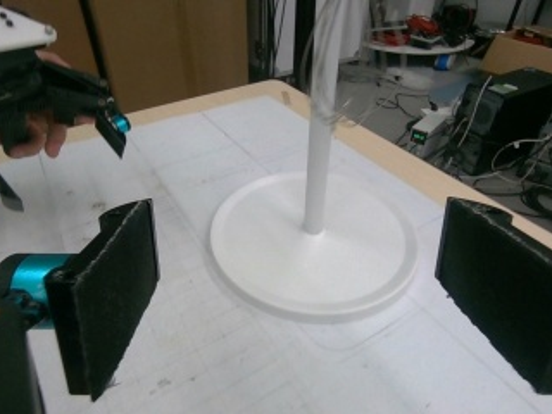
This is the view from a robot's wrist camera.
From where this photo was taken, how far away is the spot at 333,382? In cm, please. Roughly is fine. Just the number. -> 27
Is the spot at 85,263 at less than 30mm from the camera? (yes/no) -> no
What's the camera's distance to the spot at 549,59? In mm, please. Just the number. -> 2136
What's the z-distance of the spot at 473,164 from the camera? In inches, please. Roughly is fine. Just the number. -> 64
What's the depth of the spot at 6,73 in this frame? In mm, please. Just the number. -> 281
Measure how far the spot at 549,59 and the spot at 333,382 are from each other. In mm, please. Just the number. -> 2555
